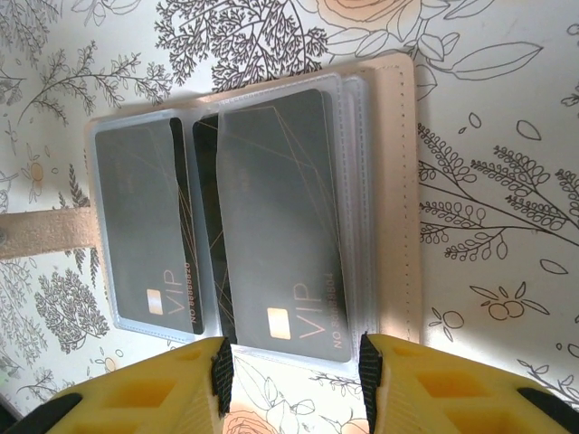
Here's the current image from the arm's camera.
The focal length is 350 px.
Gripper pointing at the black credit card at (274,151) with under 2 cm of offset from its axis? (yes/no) No
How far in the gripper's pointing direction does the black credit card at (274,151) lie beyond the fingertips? Approximately 0.045 m
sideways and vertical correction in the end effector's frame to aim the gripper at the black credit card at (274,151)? Left by 0.007 m / up by 0.042 m
